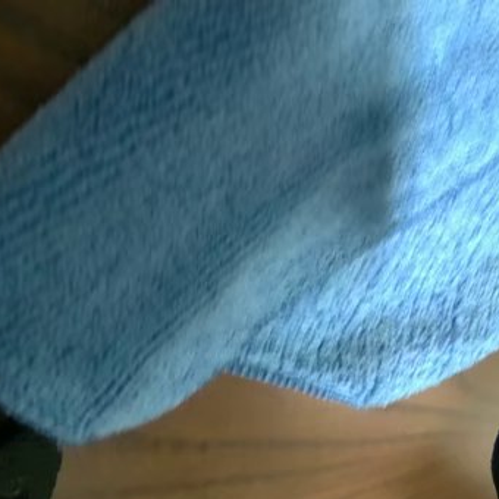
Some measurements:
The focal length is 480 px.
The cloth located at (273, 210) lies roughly 5 centimeters from the fingertips.
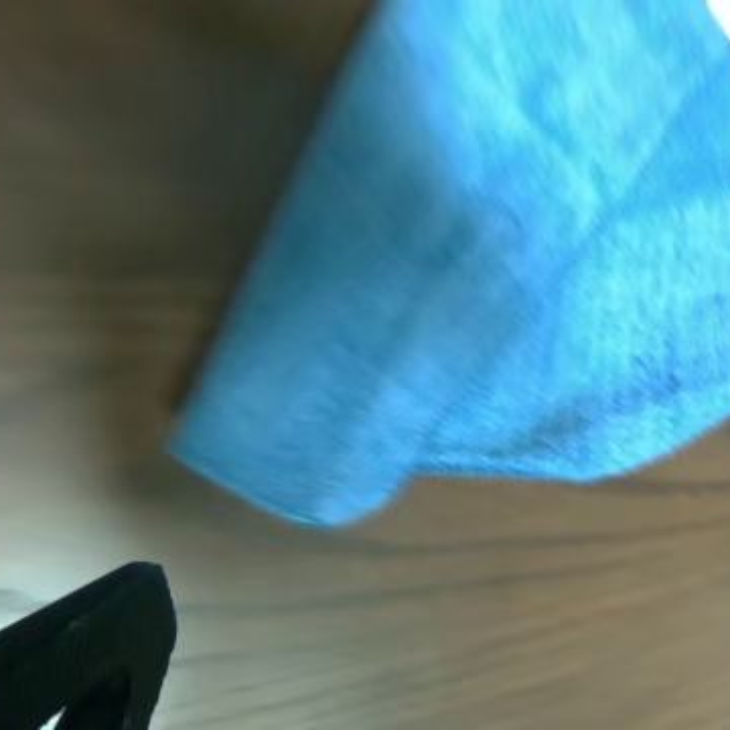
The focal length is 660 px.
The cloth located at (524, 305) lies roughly 14 centimeters from the fingertips.
